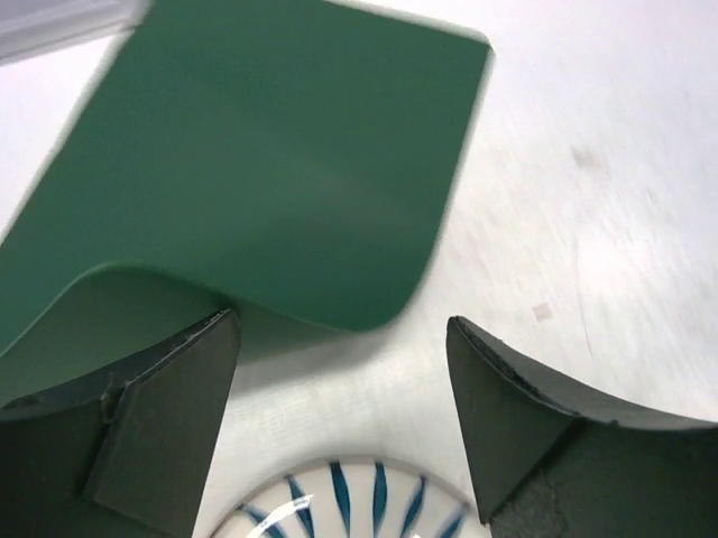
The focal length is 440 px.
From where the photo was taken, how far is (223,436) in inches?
10.88

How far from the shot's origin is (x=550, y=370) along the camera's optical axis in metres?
0.10

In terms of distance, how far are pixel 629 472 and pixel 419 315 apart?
24.7cm

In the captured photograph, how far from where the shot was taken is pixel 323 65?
34.9 cm

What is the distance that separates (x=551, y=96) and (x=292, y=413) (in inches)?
12.03

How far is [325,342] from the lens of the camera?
0.29 meters

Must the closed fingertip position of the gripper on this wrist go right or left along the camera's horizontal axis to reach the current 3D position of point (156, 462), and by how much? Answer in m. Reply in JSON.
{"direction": "left", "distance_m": 0.037}

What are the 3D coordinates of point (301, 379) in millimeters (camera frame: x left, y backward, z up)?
(36, -286, -68)

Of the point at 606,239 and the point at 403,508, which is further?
the point at 606,239

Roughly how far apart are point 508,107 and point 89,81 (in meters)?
0.34

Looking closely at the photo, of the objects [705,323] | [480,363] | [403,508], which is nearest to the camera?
[480,363]

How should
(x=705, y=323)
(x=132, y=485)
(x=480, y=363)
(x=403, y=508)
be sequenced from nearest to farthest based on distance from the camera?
1. (x=132, y=485)
2. (x=480, y=363)
3. (x=403, y=508)
4. (x=705, y=323)

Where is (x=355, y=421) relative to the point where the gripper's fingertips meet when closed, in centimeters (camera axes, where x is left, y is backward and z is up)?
(-0.4, -13.0, -7.7)

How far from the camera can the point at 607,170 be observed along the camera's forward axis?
1.061 feet

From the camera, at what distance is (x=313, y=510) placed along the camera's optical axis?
0.869ft

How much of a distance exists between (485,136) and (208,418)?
0.29 m

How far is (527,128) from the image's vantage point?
0.34m

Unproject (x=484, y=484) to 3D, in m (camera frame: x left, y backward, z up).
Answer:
(-0.030, -0.104, -0.050)

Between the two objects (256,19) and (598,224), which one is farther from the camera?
(256,19)

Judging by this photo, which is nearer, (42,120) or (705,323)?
(705,323)

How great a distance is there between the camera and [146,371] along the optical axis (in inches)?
3.61

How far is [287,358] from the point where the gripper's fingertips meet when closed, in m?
0.15

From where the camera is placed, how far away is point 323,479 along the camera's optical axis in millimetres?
270

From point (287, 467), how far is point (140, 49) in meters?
0.33

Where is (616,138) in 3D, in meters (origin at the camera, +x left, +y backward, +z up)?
(-0.198, -0.332, 0.103)

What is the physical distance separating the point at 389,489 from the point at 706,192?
307 millimetres

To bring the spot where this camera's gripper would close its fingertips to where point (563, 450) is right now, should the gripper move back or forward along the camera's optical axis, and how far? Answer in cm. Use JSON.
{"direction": "back", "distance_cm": 8.5}
